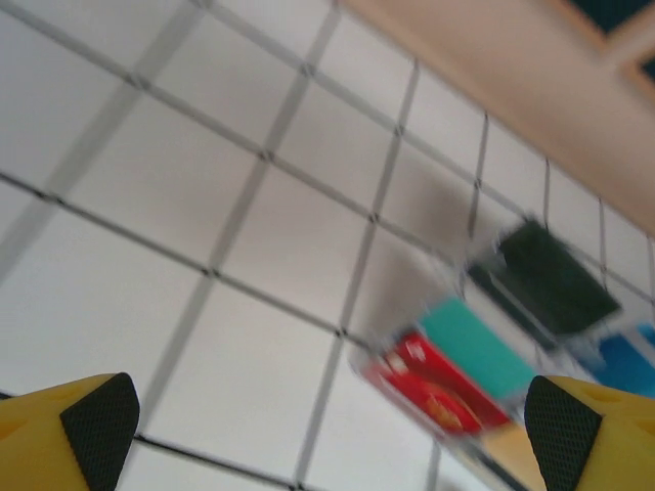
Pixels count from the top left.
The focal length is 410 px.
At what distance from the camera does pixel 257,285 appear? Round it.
About 27 centimeters.

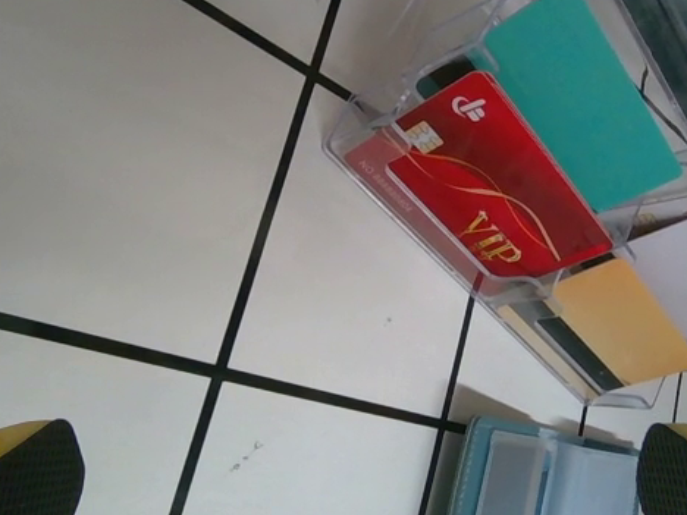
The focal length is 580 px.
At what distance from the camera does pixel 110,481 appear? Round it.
About 15 centimeters.

